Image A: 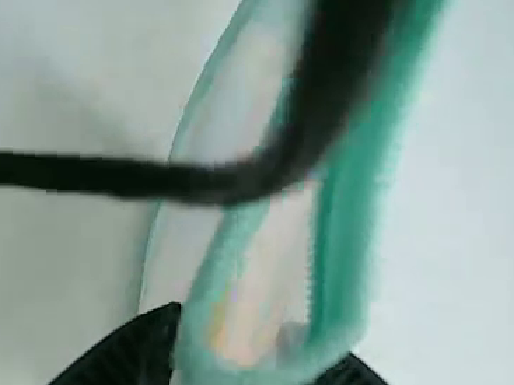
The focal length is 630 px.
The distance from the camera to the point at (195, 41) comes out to 331 mm.
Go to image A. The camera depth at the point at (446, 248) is 364 mm.
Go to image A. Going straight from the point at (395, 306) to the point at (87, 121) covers 185 mm.
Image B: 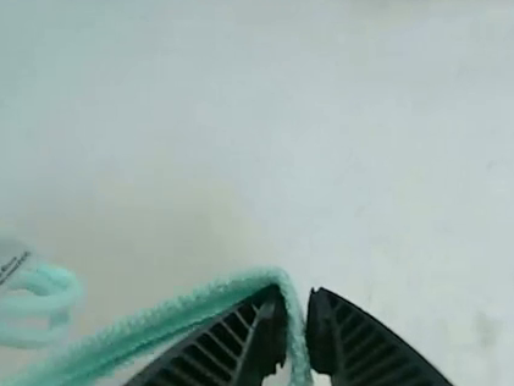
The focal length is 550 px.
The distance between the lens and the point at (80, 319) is 348 mm.
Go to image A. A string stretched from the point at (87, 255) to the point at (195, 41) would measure 126 mm.
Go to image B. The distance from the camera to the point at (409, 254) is 299 mm.
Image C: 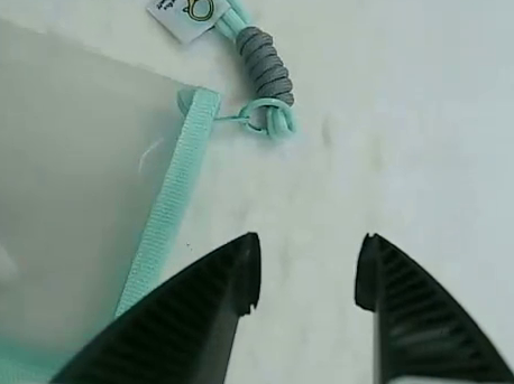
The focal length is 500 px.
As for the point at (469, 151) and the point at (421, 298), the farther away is the point at (469, 151).
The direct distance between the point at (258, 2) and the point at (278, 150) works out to 72 mm.
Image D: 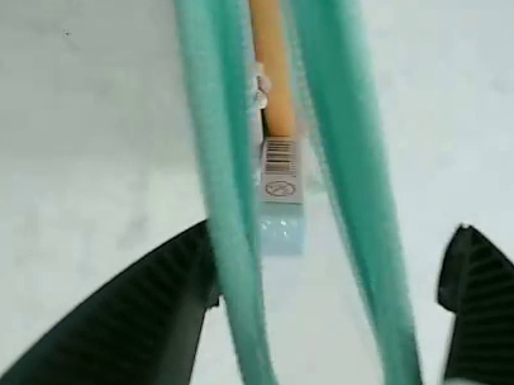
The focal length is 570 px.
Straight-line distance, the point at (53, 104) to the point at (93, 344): 184 mm.
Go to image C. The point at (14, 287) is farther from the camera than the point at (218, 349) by 90 mm.
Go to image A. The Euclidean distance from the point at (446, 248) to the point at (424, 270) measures 22 mm.
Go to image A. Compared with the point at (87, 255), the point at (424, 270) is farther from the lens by 78 mm.
